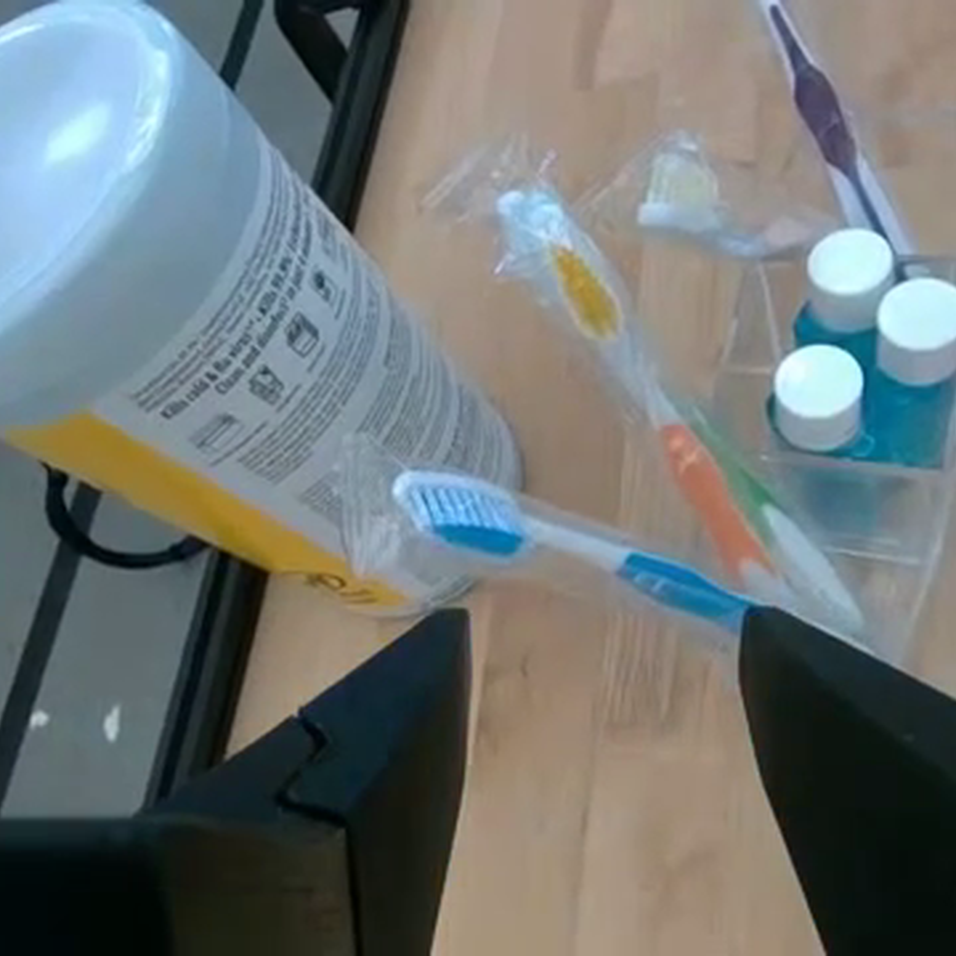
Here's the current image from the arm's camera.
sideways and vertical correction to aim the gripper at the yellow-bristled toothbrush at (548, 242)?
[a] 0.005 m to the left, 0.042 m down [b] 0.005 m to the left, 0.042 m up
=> [b] 0.005 m to the left, 0.042 m up
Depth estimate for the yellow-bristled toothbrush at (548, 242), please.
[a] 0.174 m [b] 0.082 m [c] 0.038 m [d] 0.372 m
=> [a] 0.174 m
